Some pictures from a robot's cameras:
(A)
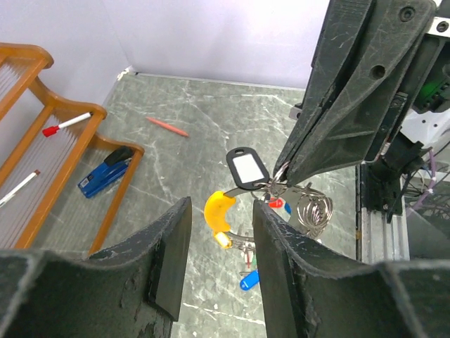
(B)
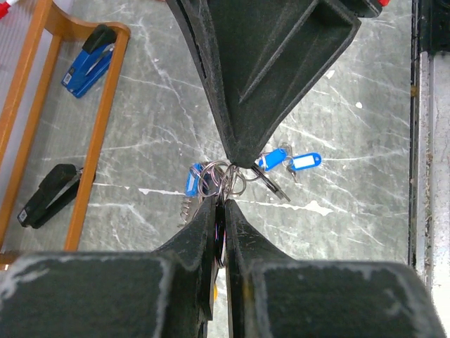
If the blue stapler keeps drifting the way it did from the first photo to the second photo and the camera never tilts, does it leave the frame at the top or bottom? top
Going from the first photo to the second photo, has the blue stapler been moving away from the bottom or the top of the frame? the bottom
